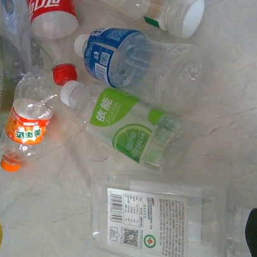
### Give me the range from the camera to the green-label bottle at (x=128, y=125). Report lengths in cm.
Around 24.6 centimetres.

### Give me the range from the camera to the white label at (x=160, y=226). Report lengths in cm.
Around 23.5 centimetres.

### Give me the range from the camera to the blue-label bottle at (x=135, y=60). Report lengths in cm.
Around 23.5 centimetres.

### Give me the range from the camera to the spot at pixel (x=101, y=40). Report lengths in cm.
Around 25.8 centimetres.

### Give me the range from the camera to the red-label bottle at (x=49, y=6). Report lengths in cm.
Around 29.9 centimetres.

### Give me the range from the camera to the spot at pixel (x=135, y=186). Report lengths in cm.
Around 24.9 centimetres.

